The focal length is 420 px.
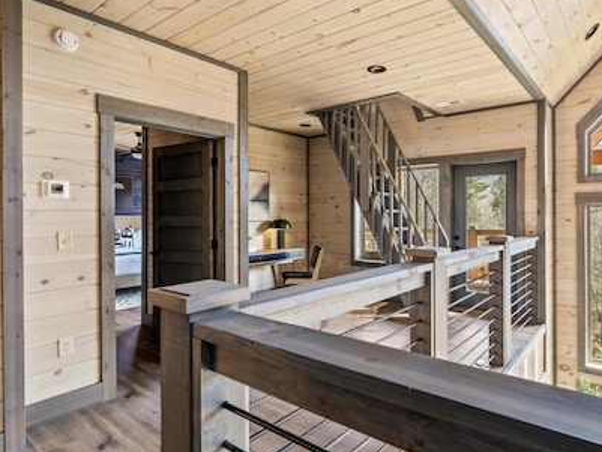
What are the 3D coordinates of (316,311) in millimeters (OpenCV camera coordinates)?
(60, 289, 1434)

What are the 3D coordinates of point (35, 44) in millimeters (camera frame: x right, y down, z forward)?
(-1502, -1051, 2613)

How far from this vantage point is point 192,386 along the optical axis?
1.05 metres

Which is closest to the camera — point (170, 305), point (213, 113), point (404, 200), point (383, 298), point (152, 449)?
point (170, 305)

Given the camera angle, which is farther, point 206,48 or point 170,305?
point 206,48

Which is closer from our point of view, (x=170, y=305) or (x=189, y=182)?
(x=170, y=305)

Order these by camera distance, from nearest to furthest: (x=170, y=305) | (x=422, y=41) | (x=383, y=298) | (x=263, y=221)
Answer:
(x=170, y=305) → (x=383, y=298) → (x=422, y=41) → (x=263, y=221)

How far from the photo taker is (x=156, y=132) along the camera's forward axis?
4.43 m

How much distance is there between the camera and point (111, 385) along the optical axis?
298 cm

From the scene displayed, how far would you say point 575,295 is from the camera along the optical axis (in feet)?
13.4

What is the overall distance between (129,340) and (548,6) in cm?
458

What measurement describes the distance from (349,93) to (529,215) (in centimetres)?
232

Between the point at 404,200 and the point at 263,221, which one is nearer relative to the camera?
the point at 404,200

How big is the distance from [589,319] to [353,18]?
12.6ft

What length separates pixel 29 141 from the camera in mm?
2583

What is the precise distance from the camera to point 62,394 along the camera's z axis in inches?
109

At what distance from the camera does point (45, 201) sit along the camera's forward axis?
8.74ft

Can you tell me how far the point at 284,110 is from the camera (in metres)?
5.02

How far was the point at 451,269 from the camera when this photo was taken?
88.6 inches

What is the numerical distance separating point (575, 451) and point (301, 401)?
1.58ft

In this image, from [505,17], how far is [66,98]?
2.83 m

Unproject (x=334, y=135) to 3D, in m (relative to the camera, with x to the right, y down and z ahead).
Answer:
(0.42, -1.08, 4.94)

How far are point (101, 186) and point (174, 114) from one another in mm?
747
